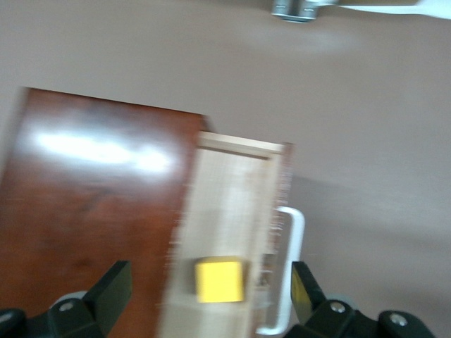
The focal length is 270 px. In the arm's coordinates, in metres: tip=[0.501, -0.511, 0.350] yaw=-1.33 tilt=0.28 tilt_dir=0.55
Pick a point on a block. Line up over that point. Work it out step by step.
Block: pixel (219, 280)
Where the gripper would land: (235, 243)
Offset right in the image: about -0.019 m
Offset up in the image: about -0.045 m
Image right, in the arm's axes = (cos(yaw), sin(yaw)) = (cos(-1.33), sin(-1.33)) = (0.238, -0.971)
Image up, in the arm's axes = (-sin(yaw), cos(yaw)) = (0.971, 0.238)
Move = offset right * image right + offset up * image up = -0.019 * (0.238, -0.971) + (-0.045) * (0.971, 0.238) = (-0.048, 0.008) m
New position = tip + move = (0.501, -0.511) + (-0.048, 0.008) = (0.453, -0.503) m
Distance to move = sqrt((-0.048)^2 + 0.008^2) = 0.049 m
Lined up before the move (within 0.02 m)? 0.049 >= 0.02, so no
